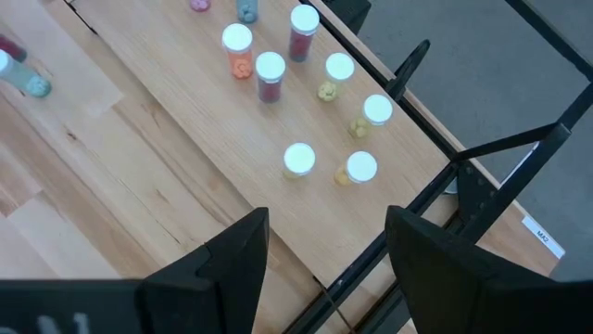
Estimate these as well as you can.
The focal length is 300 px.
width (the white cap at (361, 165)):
26mm.
